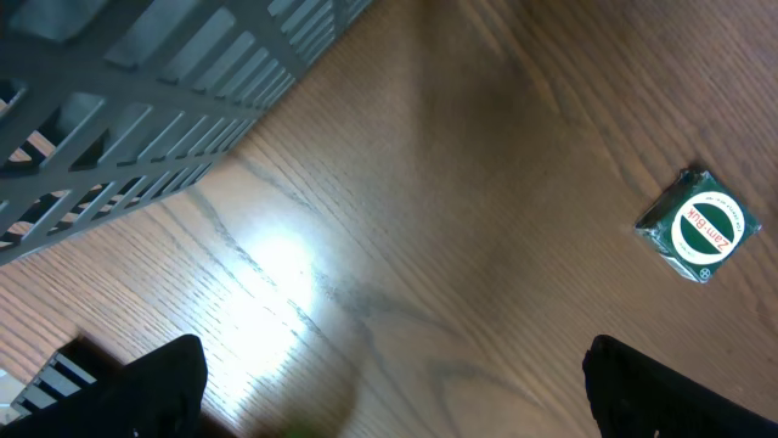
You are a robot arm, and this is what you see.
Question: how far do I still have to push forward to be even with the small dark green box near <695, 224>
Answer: Something like 19.6 centimeters.

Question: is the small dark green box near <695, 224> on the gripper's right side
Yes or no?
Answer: yes

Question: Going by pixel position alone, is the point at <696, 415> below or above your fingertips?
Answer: In the picture, the point at <696, 415> is below the fingertips.

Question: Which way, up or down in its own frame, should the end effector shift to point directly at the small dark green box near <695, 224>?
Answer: Move down.

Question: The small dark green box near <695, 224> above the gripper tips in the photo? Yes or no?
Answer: Yes.

